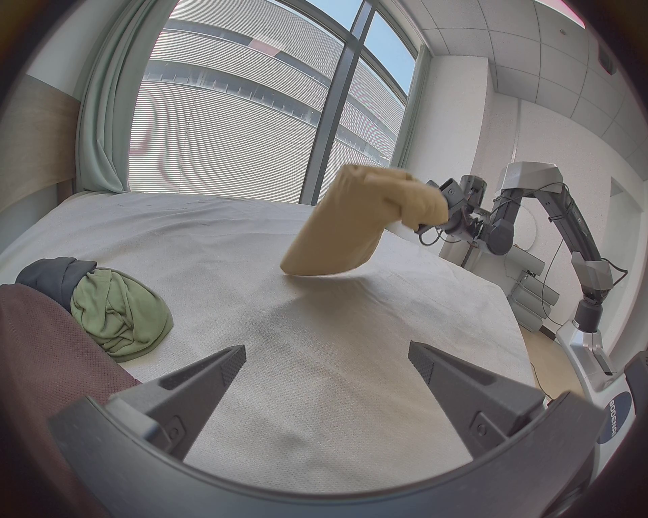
[request] How far back from the lens is the surface at (319, 362)? (in mm)
[reply] 180
[request] I want to know how far the surface at (297, 152) is from the camera. (in mm)
[reply] 1264
[request] Report the depth value at the surface at (264, 105). (in mm)
[reply] 900
[request] Which is the far one, the surface at (253, 133) or the surface at (422, 330)?
[reply] surface at (253, 133)
[request] I'm trying to figure out if the surface at (240, 200) or the surface at (325, 313) is closer to the camera. Which?
[reply] surface at (325, 313)
[request] In three-dimensional space, how far apart are the surface at (422, 330) and the surface at (325, 313)? (in mm)
[reply] 183
[request] So how far is the surface at (240, 200) from the surface at (264, 105)? (in mm)
[reply] 716
